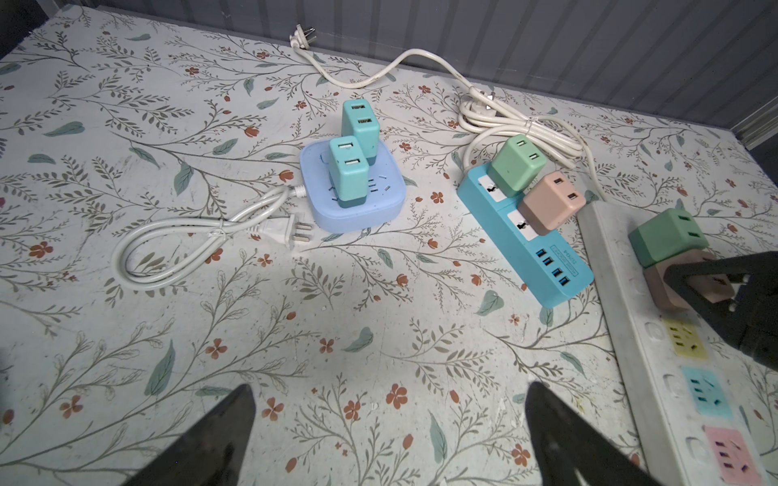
The blue strip should sit in the middle of the final image. Trimming is not allowed, only adding canvas: which side, right or left?
1: left
2: right
-> 2
Suppose this picture is shown in an ordinary, unmirrored preview. Does the blue strip appear on the left or right side of the lilac socket block near (384,200)?
1: right
2: left
-> 1
